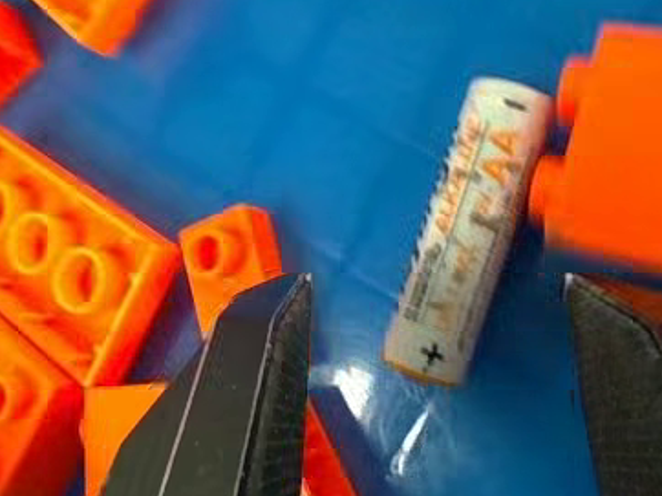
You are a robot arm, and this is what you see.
1. How far does the battery at column 469, row 233 extend at its longest (metres)?
~0.047 m.
2. What's the battery at column 469, row 233's width (metres)?
~0.013 m.
